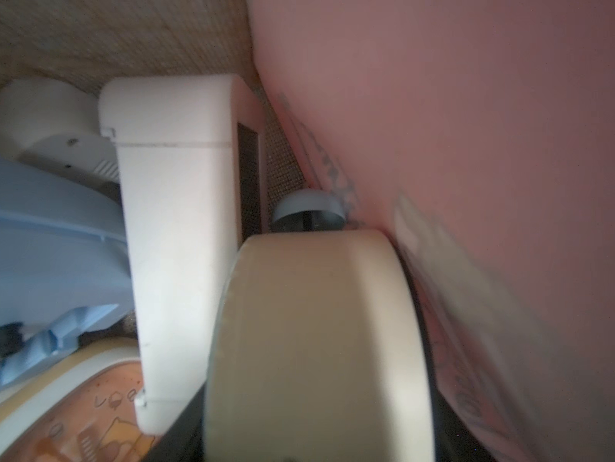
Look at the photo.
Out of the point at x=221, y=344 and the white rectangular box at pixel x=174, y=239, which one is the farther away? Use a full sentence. Depth comparison of the point at x=221, y=344 and the white rectangular box at pixel x=174, y=239: the farther is the white rectangular box at pixel x=174, y=239.
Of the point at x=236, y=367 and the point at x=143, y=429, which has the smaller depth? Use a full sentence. Looking at the point at x=236, y=367 and the point at x=143, y=429, what sits nearer the lens is the point at x=236, y=367.
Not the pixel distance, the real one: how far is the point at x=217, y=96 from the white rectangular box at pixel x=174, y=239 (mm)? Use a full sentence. The distance from the point at x=217, y=96 to the white rectangular box at pixel x=174, y=239 is 48 mm.
